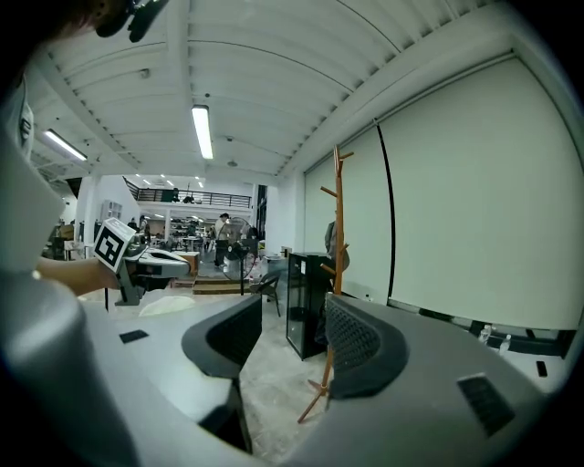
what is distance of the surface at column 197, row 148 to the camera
2.18 metres
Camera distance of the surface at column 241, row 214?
4.22 metres
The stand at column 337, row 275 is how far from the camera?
0.64 metres
